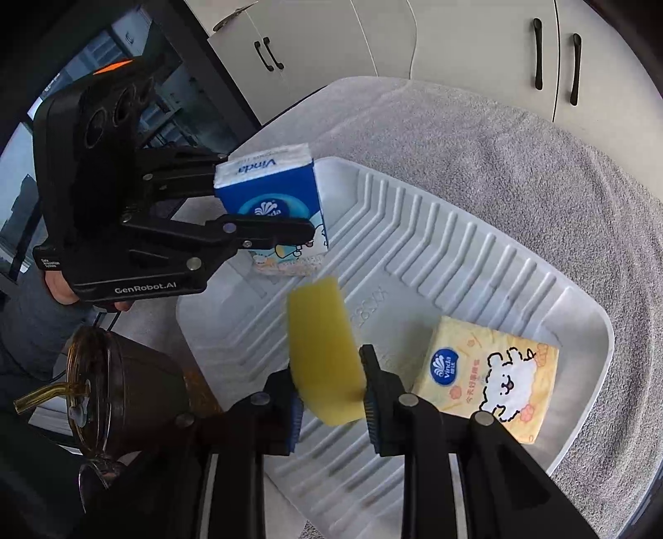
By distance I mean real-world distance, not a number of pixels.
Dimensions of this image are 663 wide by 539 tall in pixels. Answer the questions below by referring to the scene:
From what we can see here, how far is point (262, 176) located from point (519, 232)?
0.18 meters

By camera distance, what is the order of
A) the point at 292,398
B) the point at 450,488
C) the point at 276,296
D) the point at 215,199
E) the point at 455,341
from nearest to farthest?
the point at 450,488, the point at 292,398, the point at 455,341, the point at 276,296, the point at 215,199

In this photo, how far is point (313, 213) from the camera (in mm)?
139

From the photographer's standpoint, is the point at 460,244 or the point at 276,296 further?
the point at 276,296

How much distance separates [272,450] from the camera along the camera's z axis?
0.06 metres

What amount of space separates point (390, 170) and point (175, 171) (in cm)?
18.6

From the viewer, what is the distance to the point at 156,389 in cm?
11.4

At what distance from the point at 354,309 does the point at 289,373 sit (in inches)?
3.39

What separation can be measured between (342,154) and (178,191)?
184mm

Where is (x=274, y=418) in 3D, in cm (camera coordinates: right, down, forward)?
(-1.9, 4.3, 7.5)

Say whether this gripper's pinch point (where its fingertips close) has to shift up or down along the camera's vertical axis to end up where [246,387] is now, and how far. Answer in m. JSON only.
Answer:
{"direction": "down", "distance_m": 0.033}

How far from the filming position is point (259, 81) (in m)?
0.69

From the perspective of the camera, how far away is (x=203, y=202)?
1.028 ft

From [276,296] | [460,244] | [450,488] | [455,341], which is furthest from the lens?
[276,296]

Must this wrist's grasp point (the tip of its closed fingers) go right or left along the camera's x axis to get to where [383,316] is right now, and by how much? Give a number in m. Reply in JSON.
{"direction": "right", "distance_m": 0.032}

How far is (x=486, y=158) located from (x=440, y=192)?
0.07 metres

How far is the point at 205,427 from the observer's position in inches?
2.57

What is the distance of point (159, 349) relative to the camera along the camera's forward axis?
0.728 feet

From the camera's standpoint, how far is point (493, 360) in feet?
0.34

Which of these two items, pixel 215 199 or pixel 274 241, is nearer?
pixel 274 241

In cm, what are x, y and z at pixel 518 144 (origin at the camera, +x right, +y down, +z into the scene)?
(20.2, -15.6, 18.8)

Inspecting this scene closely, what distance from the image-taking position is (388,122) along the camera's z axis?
261 millimetres

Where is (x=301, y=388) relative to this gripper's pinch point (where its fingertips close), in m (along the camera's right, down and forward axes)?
(-0.013, 0.000, -0.042)

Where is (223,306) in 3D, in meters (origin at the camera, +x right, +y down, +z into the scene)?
(-0.096, 0.017, 0.210)

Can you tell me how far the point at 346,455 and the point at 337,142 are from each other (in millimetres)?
308

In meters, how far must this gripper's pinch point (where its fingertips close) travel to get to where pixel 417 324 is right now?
0.06

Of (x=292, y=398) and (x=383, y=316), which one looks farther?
(x=383, y=316)
